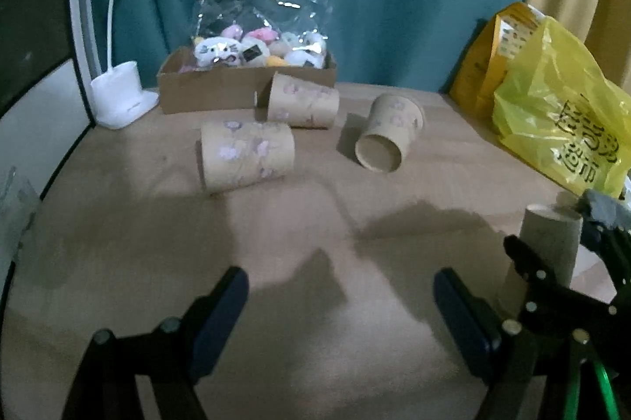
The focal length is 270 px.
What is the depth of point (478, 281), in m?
0.215
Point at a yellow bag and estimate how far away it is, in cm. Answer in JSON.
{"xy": [545, 110], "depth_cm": 32.8}
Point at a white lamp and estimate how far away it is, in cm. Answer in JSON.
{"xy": [120, 96], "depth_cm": 28.9}
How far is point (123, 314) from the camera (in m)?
0.142
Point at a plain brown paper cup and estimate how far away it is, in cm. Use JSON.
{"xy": [397, 118], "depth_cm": 27.5}
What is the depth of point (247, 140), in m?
0.214
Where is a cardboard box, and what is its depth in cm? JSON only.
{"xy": [222, 86], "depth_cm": 31.4}
